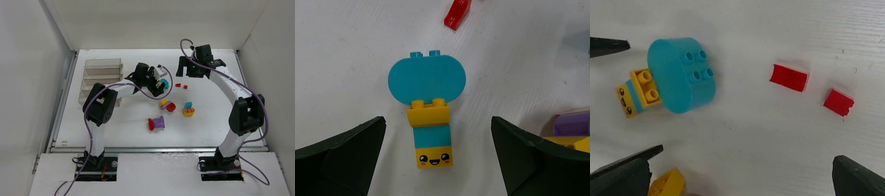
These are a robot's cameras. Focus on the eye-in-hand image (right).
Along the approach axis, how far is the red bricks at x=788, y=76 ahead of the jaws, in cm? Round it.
12 cm

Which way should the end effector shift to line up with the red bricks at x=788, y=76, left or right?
right

